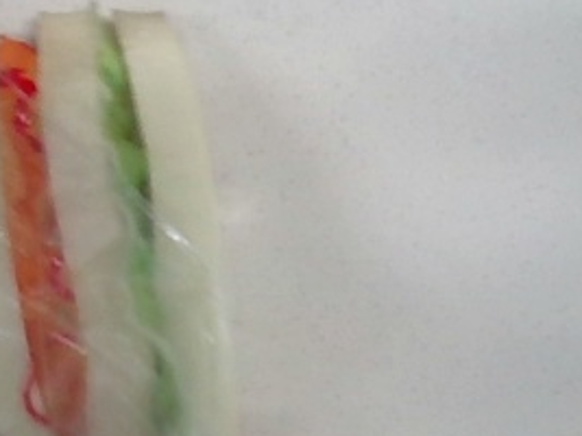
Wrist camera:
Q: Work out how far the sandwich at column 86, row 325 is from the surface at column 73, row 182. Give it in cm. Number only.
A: 2.4
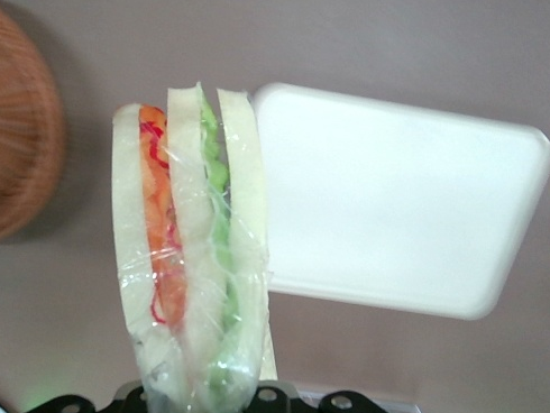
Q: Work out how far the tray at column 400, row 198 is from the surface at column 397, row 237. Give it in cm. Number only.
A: 5.5
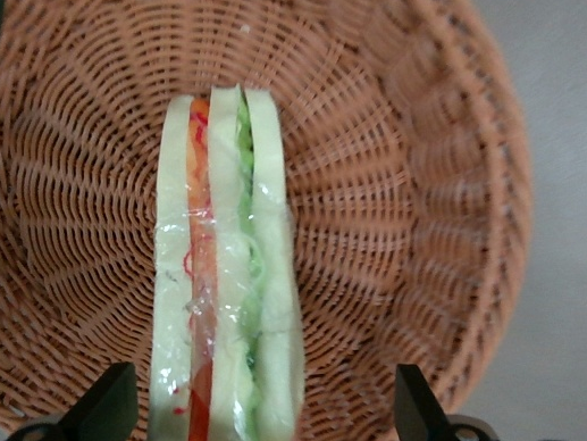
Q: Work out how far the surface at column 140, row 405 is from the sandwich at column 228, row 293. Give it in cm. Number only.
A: 13.8
